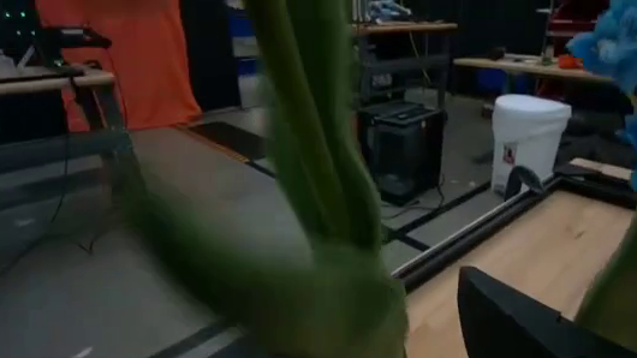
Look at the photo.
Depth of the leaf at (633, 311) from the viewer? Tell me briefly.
8.3 centimeters.
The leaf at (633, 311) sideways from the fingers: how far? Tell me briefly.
Around 4.6 centimeters right.
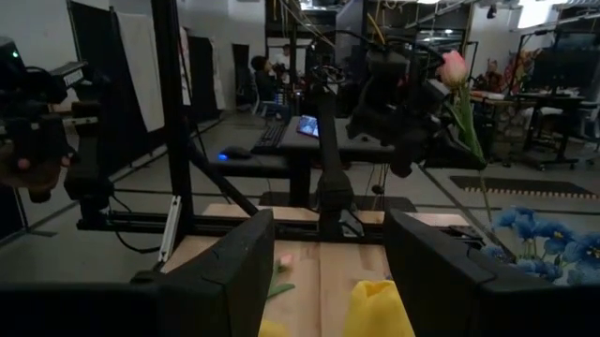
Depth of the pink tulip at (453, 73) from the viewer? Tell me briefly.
41.4 centimeters.
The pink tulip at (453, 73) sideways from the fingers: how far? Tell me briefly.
Around 19.5 centimeters right.
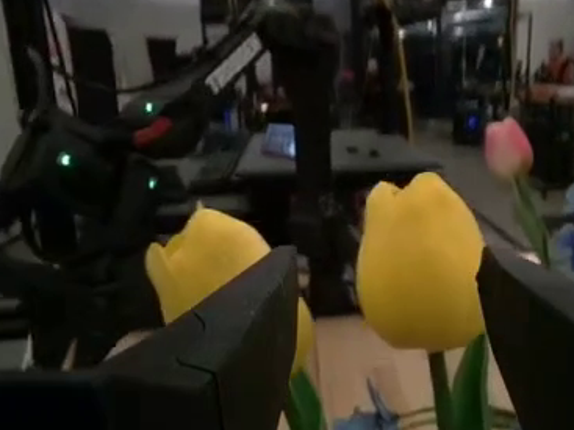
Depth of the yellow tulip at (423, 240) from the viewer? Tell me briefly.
12.6 centimeters.
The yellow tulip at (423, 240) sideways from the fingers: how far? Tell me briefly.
Around 0.9 centimeters right.
